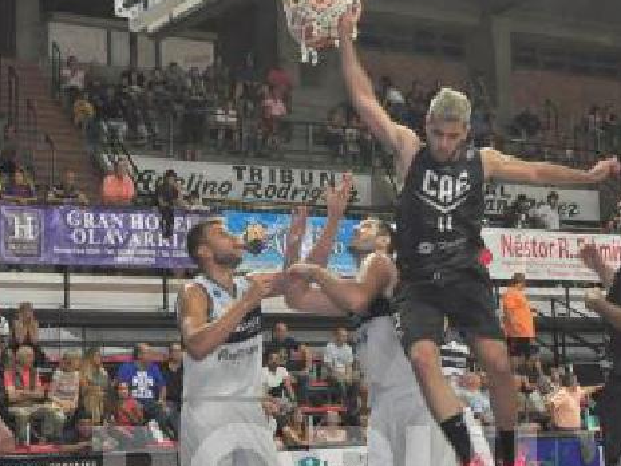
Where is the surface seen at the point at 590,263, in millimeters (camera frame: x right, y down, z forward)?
(1515, 162, 6419)

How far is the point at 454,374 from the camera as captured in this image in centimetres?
1450

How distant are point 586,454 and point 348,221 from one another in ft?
17.5

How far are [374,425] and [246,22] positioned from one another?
75.8 ft

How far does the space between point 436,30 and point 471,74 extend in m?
1.55

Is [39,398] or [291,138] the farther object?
[291,138]

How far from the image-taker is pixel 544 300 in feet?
71.0

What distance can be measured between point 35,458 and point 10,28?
52.2ft

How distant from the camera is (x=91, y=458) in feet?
42.5

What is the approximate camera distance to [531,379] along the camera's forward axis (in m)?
18.1

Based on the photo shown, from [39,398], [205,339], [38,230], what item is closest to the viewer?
[205,339]

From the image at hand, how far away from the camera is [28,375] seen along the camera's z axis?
14.3m

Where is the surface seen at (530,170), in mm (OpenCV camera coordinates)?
(1294, -366, 7003)

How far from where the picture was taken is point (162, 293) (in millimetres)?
18035

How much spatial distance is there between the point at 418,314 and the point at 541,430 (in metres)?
9.73

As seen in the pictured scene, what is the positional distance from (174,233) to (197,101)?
19.5 ft

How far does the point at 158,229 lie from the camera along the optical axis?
17.4 m

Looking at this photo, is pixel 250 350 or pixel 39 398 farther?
pixel 39 398

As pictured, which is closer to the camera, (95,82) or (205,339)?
(205,339)

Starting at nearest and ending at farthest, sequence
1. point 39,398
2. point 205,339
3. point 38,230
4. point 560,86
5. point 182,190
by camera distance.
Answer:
point 205,339, point 39,398, point 38,230, point 182,190, point 560,86

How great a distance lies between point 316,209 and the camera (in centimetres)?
1932

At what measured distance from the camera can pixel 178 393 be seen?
47.7ft

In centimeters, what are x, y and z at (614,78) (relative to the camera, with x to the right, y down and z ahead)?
(883, -448, 3459)
